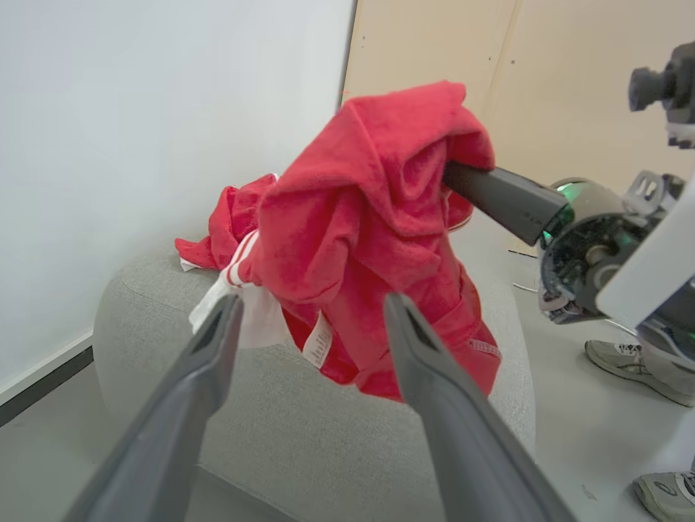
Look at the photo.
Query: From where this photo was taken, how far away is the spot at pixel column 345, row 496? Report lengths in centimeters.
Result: Approx. 36.8 centimeters
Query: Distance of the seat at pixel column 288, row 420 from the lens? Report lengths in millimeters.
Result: Approx. 361 millimeters
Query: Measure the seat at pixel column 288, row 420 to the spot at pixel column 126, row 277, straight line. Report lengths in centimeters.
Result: Approx. 28.0 centimeters
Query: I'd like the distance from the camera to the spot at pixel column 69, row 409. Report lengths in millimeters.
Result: Approx. 569 millimeters
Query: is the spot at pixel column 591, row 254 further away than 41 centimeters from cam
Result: No
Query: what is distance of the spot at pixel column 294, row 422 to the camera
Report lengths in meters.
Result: Approx. 0.360 meters
